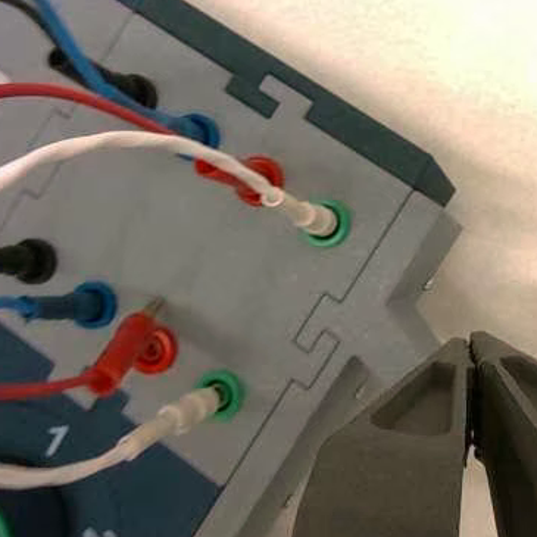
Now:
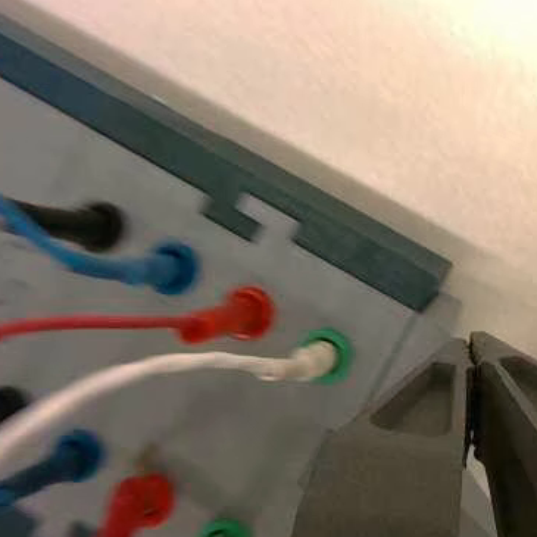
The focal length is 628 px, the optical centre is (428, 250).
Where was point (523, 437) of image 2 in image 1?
on the gripper
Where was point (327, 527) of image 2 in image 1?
on the gripper
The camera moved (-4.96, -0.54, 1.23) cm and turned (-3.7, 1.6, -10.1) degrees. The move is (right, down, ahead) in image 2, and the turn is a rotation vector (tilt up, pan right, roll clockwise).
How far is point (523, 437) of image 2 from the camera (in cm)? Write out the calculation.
Match in image 1: it moves with the camera, so can't triangulate
Depth by eye ≈ 9.3 cm
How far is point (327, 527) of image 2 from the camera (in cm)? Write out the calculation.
Match in image 1: it moves with the camera, so can't triangulate
Depth by eye ≈ 7.0 cm
